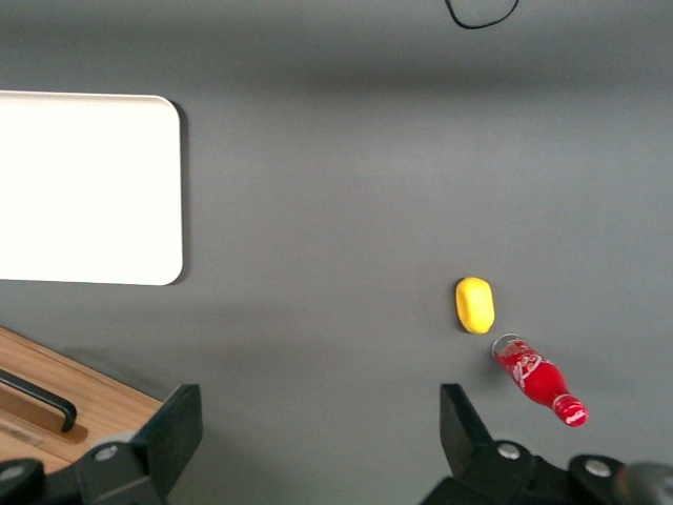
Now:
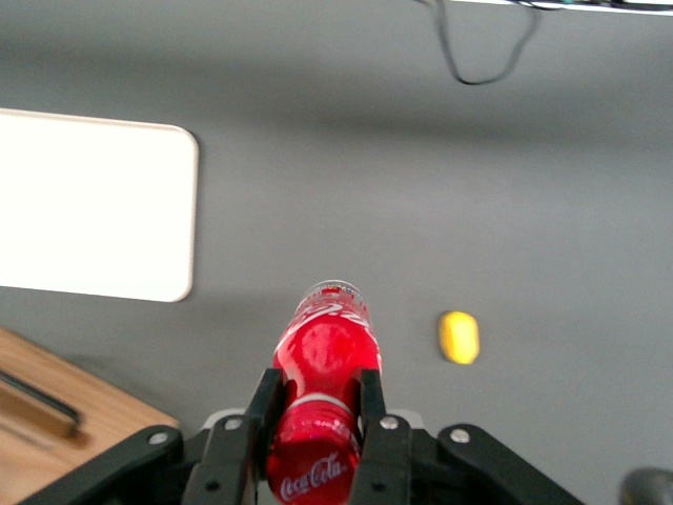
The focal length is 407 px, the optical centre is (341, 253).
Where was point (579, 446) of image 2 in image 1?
[612, 417]
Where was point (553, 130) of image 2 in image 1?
[566, 73]
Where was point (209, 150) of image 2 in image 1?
[193, 121]
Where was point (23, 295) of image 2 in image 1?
[11, 287]
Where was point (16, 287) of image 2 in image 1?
[2, 280]
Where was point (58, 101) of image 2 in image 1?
[30, 78]
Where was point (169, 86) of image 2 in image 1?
[147, 54]
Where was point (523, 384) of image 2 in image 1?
[547, 353]
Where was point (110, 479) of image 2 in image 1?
on the gripper
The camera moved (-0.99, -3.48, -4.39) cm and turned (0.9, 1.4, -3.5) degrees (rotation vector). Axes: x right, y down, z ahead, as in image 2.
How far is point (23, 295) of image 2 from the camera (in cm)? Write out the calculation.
In image 1: (11, 287)
Lens distortion: small
Without the rotation = (11, 287) rotated by (-0.9, -1.4, 3.5) degrees = (-8, 273)
Disparity in x = -8 − 23 = -31 px
Pixels from centre = -8 − 341 = -349 px
Depth = (focal length × move right − pixels from centre × move ahead) / disparity = (407 × (-0.99) − (-349) × (-4.39)) / (-31) = (-402.93 − 1532.11) / (-31) = -1935.04 / (-31) = 62.4 cm
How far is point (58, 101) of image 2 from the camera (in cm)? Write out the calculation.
In image 1: (30, 78)
Lens distortion: small
Without the rotation = (30, 78) rotated by (-0.9, -1.4, 3.5) degrees = (28, 63)
Disparity in y = 63 − 101 = -38 px
Pixels from centre = 63 − 253 = -190 px
Depth = (focal length × move down − pixels from centre × move ahead) / disparity = (407 × (-3.48) − (-190) × (-4.39)) / (-38) = (-1416.36 − 834.1) / (-38) = -2250.46 / (-38) = 59.2 cm
